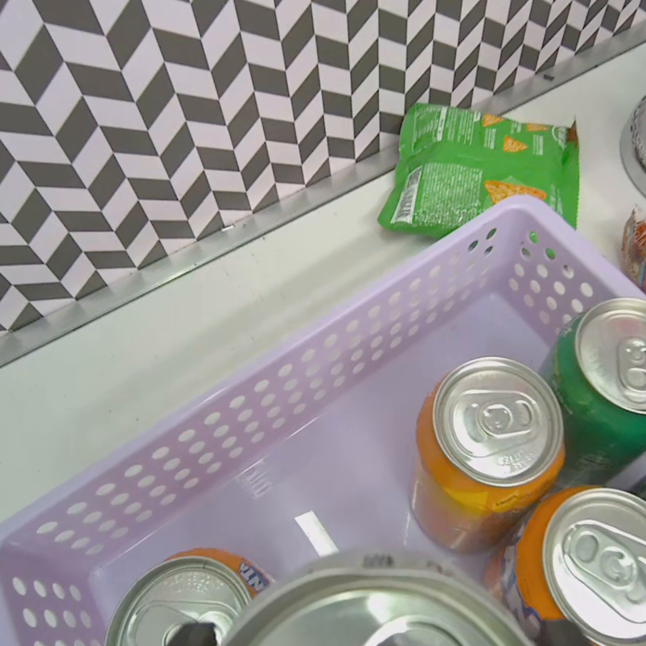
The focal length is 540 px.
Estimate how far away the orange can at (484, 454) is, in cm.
22.1
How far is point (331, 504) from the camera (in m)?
0.328
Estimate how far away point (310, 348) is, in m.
0.300
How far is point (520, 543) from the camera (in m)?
0.223
